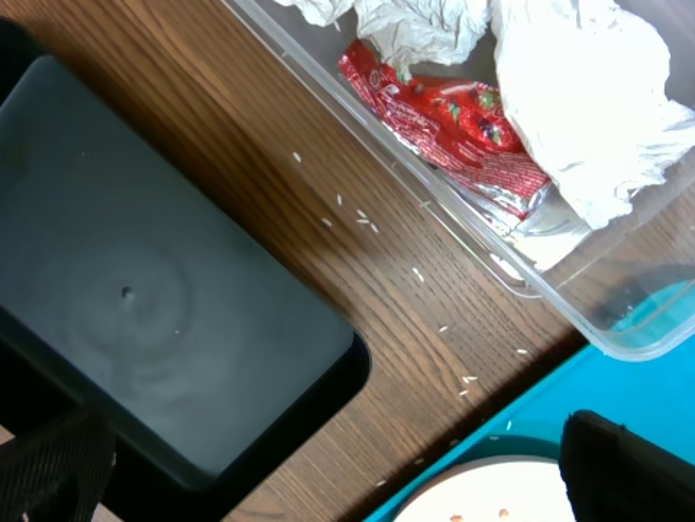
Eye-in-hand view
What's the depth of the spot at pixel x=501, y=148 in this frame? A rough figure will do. 10 inches
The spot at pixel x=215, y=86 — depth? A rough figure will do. 10 inches
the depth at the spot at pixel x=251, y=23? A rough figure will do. 10 inches
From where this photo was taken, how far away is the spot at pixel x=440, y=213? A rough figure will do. 11 inches
